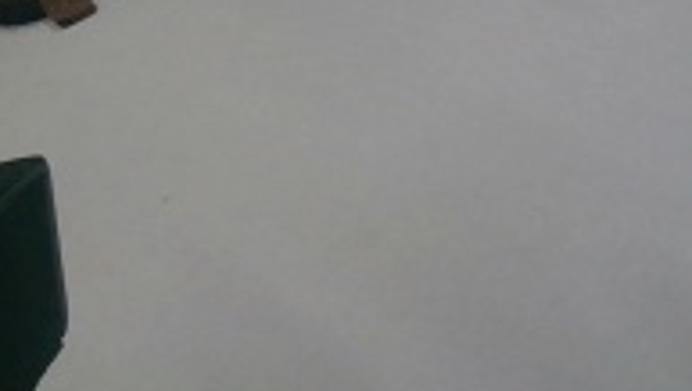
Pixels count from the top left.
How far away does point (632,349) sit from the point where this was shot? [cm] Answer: 16 cm
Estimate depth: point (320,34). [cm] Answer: 24 cm
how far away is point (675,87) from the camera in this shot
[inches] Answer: 8 in
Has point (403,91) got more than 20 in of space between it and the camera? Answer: no
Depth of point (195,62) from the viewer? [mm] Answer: 238 mm
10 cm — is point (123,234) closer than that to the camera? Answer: no
